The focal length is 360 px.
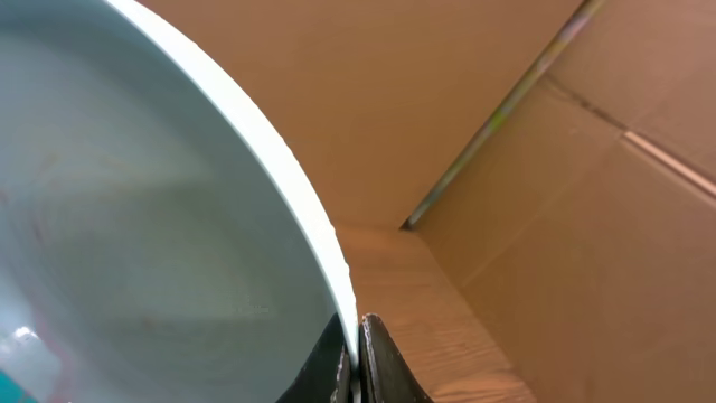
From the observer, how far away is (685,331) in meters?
0.510

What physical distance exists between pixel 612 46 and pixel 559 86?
0.097 metres

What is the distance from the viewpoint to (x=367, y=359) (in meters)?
0.069

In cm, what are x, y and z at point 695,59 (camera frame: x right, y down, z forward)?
(50.7, -20.9, 53.7)

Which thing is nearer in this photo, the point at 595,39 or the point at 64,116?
the point at 64,116

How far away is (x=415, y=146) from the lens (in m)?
0.737

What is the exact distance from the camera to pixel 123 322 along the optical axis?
0.479 ft

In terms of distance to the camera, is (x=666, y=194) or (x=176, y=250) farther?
(x=666, y=194)

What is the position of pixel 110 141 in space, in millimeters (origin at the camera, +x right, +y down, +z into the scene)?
(-79, -19, 116)

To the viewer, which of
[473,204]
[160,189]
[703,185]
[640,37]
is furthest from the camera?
[473,204]

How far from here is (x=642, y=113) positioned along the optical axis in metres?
0.576

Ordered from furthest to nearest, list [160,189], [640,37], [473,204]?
[473,204] > [640,37] > [160,189]

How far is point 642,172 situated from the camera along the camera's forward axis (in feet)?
1.859

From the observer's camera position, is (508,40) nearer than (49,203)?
No

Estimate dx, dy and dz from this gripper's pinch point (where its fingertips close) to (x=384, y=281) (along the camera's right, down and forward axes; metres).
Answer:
(0.056, 0.119, 0.594)

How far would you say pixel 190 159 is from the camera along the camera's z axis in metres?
0.108

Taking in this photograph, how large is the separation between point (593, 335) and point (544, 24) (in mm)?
556

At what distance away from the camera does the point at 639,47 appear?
0.590 metres

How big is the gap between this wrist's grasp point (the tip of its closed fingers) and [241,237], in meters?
0.045

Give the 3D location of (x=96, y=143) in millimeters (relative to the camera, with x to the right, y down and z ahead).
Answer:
(-85, -19, 119)

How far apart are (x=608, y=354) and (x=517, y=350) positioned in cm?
14.8

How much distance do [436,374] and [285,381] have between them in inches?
20.45

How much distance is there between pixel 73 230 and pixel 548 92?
764 mm

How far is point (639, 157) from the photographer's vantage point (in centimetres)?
57.3

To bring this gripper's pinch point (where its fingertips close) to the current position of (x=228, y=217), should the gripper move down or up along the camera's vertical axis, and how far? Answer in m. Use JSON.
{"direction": "up", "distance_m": 0.029}

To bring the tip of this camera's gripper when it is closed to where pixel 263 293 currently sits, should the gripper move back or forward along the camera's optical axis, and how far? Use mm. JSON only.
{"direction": "forward", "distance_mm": 22}

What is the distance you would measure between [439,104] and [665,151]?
0.361 m
